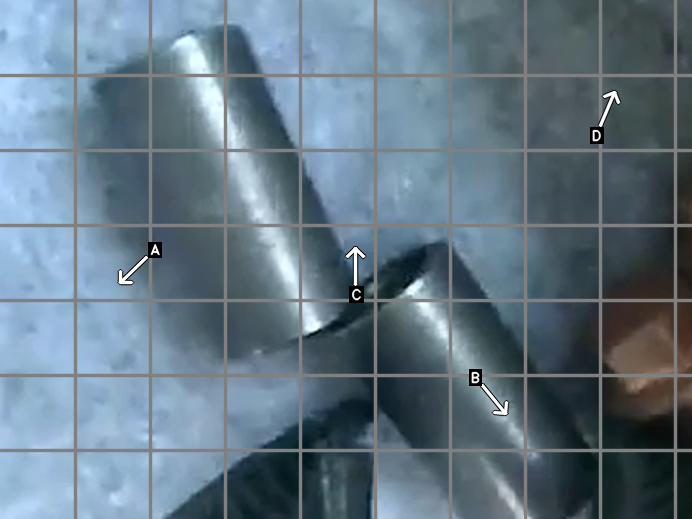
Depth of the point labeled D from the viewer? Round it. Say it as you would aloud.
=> Eleven centimetres
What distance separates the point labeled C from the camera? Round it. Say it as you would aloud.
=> Twelve centimetres
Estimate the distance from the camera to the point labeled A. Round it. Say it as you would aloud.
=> Twelve centimetres
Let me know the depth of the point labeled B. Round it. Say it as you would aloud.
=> Eleven centimetres
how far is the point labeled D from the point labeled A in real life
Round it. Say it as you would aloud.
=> Six centimetres
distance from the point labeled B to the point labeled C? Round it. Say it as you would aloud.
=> Three centimetres
